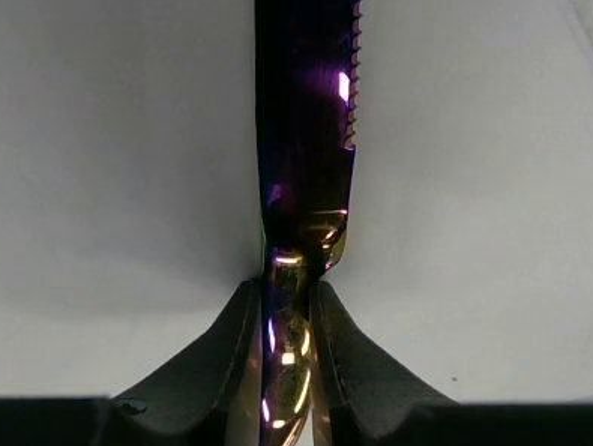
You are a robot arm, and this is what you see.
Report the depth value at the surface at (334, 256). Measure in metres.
Somewhere near 0.134 m.
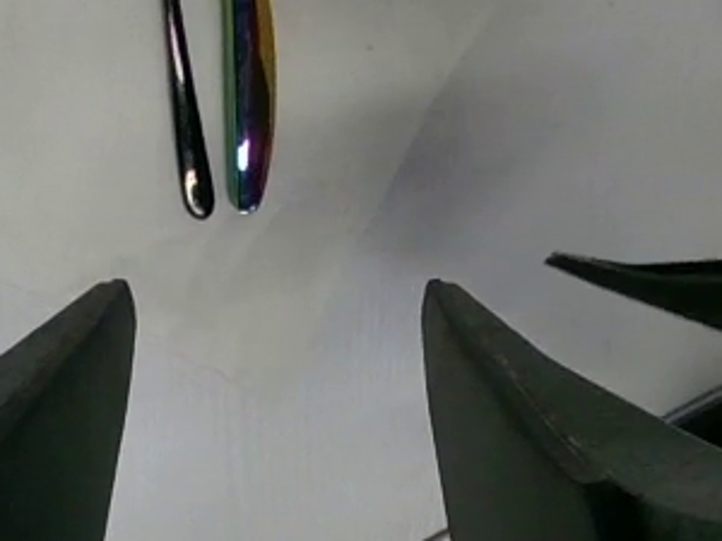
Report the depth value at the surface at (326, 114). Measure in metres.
Somewhere near 0.330 m.
